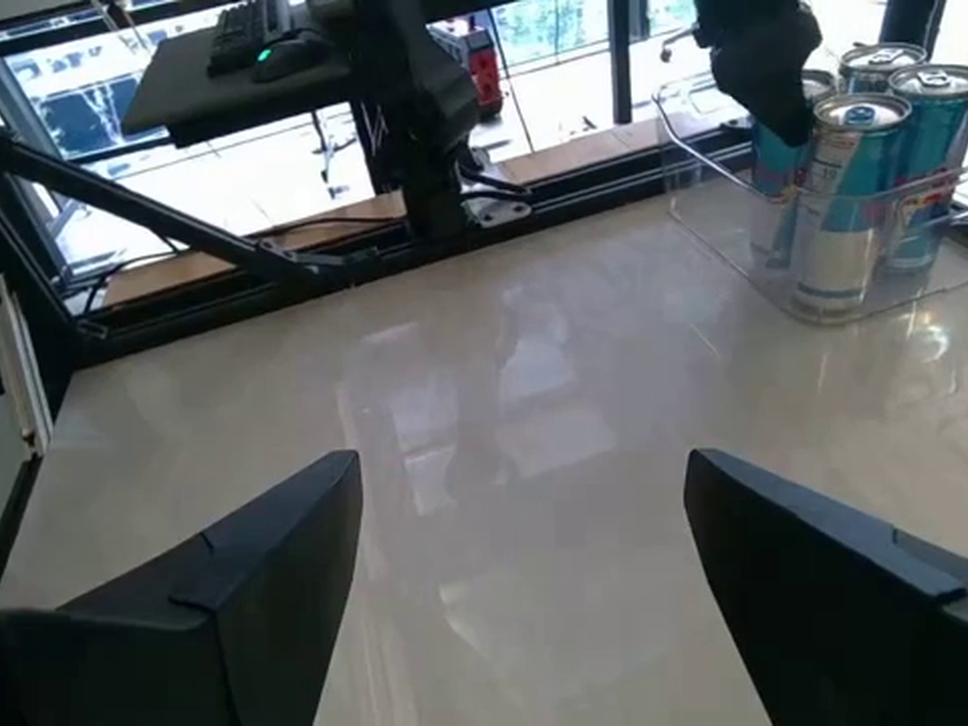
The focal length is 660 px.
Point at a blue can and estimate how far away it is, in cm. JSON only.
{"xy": [858, 138], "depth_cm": 38.3}
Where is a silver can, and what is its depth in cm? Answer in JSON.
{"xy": [872, 61], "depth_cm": 43.4}
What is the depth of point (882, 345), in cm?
43.8
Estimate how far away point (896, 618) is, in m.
0.06
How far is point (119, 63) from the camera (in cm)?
279.9
